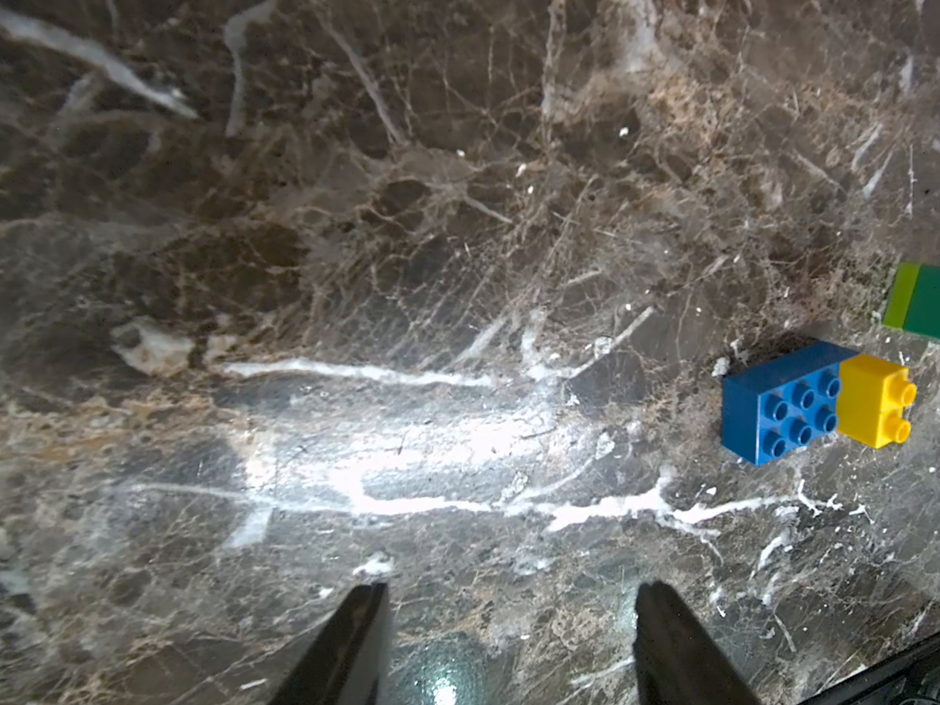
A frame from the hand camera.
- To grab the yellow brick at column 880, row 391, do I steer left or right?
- Right
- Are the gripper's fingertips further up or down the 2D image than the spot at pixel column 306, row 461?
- Down
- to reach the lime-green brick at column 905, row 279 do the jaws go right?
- Yes
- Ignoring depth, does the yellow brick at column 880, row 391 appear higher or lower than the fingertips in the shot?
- Higher
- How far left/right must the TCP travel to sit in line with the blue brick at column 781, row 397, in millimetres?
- Right by 112 millimetres
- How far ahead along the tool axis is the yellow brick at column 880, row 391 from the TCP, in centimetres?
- Roughly 10.9 centimetres
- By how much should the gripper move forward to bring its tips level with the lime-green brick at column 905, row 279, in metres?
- Roughly 0.172 metres
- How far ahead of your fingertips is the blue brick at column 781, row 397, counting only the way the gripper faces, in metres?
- Roughly 0.110 metres
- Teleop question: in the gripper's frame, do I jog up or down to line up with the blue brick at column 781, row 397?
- Down
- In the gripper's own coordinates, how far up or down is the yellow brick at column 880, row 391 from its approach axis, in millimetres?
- Down by 27 millimetres
